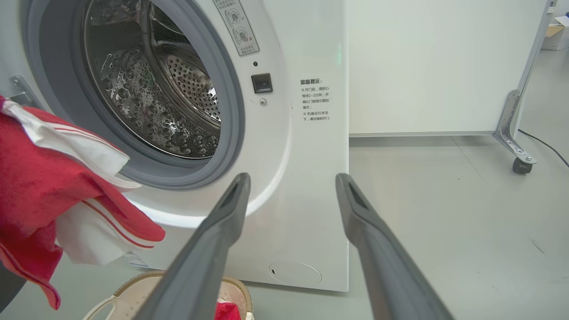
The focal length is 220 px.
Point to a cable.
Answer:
[542,141]

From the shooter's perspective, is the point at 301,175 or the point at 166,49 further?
the point at 166,49

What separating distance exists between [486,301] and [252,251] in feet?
1.566

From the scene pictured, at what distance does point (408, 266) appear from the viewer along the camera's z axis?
6.4cm

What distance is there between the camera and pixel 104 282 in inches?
22.78

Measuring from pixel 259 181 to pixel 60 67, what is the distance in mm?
338

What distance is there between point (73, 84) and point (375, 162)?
2.785 feet

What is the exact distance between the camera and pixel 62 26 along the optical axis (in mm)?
275

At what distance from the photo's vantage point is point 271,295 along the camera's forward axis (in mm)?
488

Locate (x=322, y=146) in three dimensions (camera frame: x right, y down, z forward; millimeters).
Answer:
(45, -35, 254)

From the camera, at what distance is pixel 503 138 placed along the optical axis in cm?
72.7

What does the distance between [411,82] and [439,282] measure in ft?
1.978

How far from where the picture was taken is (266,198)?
1.050ft

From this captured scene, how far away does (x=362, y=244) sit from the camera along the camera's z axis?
0.260 feet

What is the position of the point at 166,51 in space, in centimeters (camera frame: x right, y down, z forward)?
(-32.3, -34.4, 59.2)

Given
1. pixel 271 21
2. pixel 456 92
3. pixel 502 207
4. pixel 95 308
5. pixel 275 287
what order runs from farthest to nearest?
pixel 456 92 > pixel 502 207 > pixel 275 287 > pixel 95 308 > pixel 271 21

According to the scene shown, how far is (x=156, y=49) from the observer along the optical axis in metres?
0.587

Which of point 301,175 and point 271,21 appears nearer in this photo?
point 271,21
